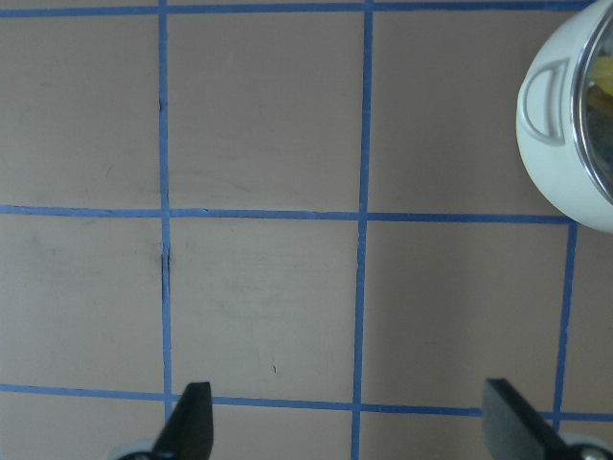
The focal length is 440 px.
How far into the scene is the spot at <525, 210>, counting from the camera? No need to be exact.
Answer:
51 centimeters
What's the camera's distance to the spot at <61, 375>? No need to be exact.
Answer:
57 centimeters
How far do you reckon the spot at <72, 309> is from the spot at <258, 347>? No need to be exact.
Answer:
24 centimeters
